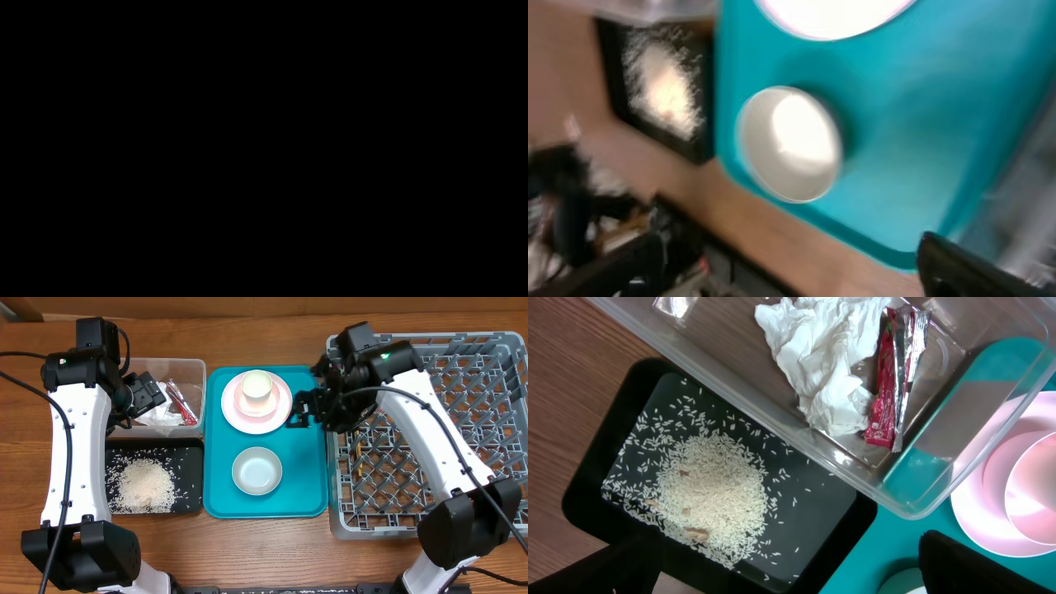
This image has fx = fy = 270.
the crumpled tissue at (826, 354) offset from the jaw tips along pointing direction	19 cm
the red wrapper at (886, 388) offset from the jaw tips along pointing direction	18 cm
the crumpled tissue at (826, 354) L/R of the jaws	right
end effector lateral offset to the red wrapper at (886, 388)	right: 9 cm
